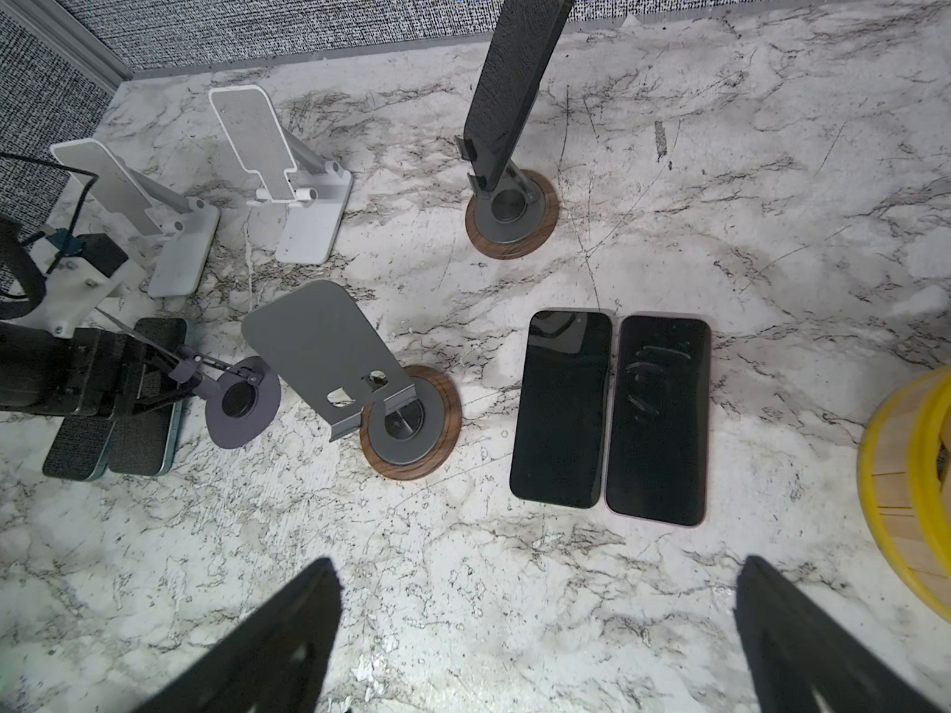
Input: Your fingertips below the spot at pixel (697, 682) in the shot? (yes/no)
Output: No.
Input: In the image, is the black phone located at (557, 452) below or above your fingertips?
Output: The black phone located at (557, 452) appears above the fingertips in the image.
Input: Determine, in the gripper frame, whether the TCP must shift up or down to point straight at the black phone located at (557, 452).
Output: It's down in the gripper's frame.
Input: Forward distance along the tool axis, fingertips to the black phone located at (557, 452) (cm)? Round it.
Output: That'd be 20 centimeters.
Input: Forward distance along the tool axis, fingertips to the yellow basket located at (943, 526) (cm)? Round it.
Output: That'd be 9 centimeters.
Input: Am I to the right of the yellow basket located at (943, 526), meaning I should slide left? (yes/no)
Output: No.
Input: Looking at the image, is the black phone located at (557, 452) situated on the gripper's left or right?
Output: The black phone located at (557, 452)? right.
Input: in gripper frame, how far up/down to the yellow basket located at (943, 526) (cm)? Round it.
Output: You'd move 8 centimeters down.
